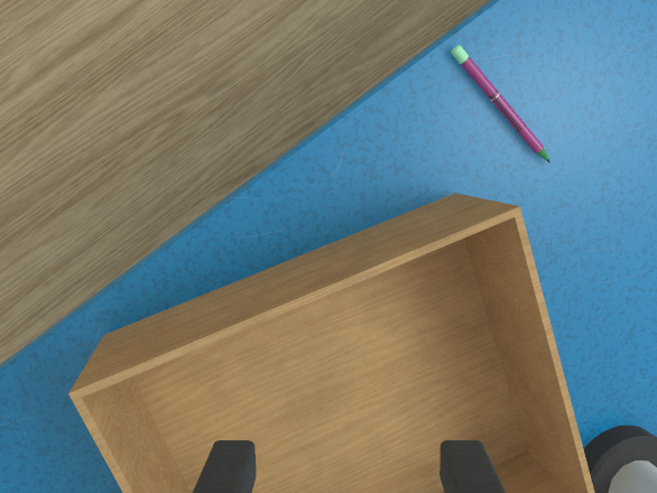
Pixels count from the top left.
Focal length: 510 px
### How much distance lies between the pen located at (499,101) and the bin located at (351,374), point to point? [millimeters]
About 222 millimetres.

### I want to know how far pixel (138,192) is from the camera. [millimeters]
About 932 millimetres.

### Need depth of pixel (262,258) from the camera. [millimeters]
About 348 millimetres.

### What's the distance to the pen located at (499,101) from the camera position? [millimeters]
About 353 millimetres.

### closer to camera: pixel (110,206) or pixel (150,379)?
Pixel (150,379).

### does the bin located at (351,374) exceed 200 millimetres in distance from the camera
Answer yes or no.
Yes.

